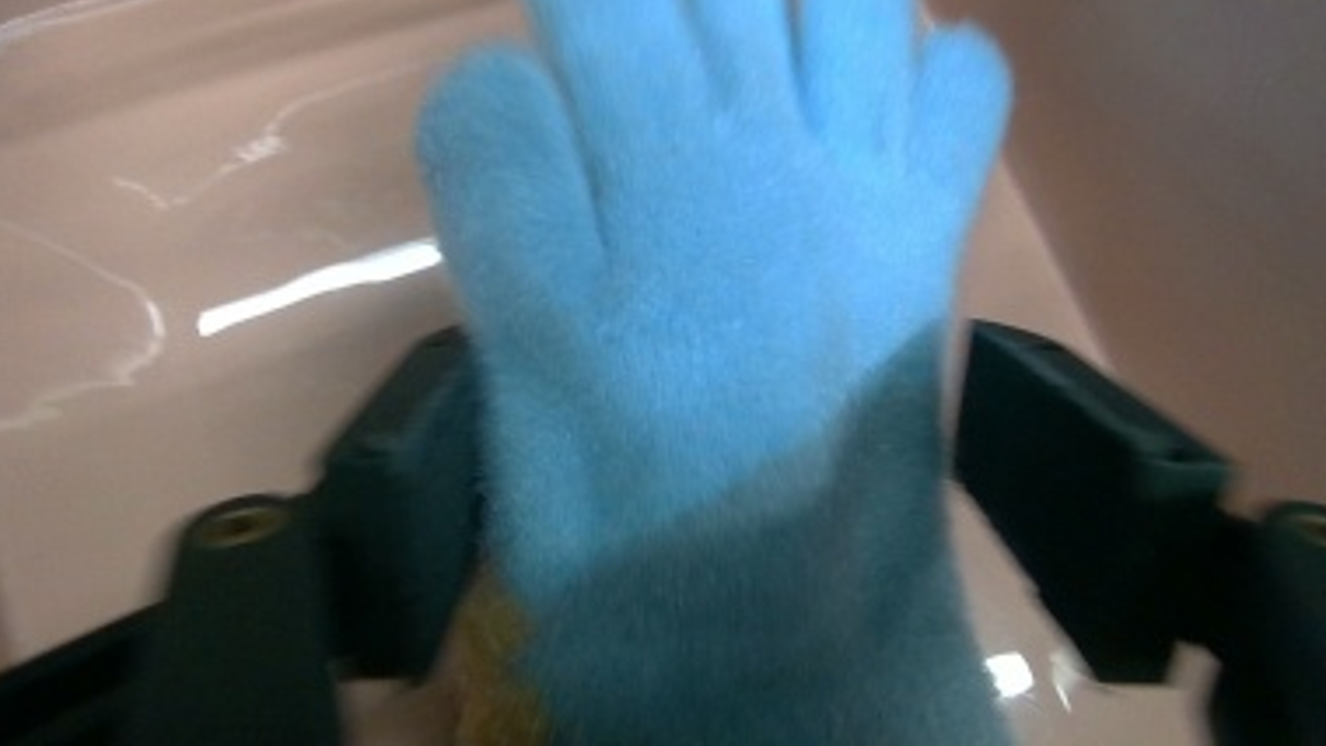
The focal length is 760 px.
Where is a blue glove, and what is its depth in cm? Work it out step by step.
Pixel: (708, 176)
Edge pixels: (469, 324), (941, 326)
Size in pixels = √((941 - 469)² + (326 - 324)²) = 472 px
Actual size ≈ 6.0 cm
Depth = focal length × actual size / size in pixels = 760 × 6.0 / 472 = 9.7 cm
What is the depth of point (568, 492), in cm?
8.8
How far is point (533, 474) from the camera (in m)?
0.088
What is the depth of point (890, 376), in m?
0.095
